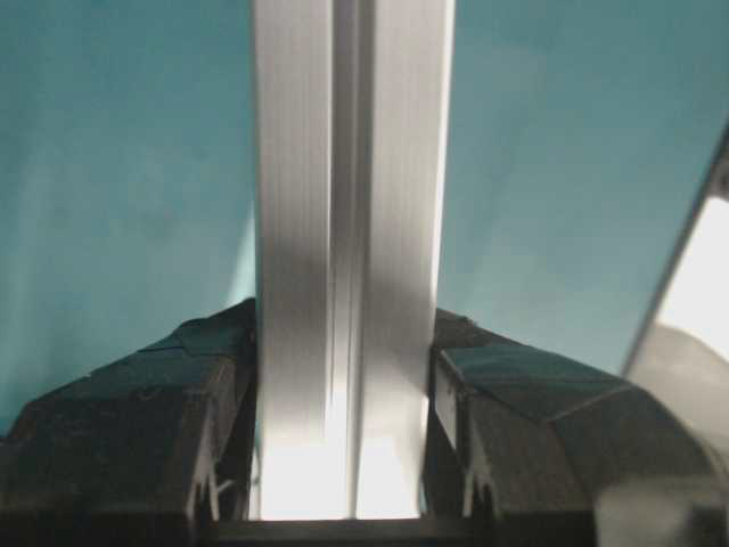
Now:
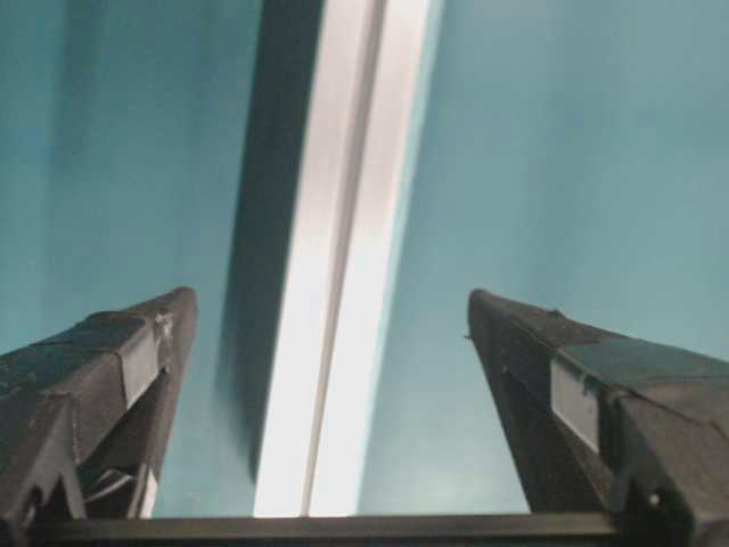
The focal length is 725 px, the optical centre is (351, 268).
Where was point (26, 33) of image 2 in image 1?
out of view
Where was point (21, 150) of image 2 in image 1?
[82, 31]
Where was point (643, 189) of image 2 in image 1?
[464, 112]
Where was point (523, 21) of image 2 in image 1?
out of view
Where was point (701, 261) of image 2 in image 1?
[493, 161]
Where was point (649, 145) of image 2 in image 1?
[473, 85]
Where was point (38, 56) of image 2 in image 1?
out of view
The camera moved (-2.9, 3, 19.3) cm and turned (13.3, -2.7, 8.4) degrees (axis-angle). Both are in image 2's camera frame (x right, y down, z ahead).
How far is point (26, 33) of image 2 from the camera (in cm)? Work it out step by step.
Match in image 1: out of view, so can't triangulate
Estimated depth ~ 27.7 cm
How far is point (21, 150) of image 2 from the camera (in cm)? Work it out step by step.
Match in image 1: (82, 31)
Lens distortion: small
With the camera's turn undone = (82, 31) rotated by (-13.3, 2.7, -8.4) degrees = (112, 245)
Disparity in y = 245 - 150 = 95 px
Pixels from centre = 245 - 268 = -23 px
Depth = (focal length * move down - pixels from centre * move ahead) / disparity = (725 * 3 - (-23) * 19.3) / 95 = (2175 - (-443.9)) / 95 = 2618.9 / 95 = 27.6 cm
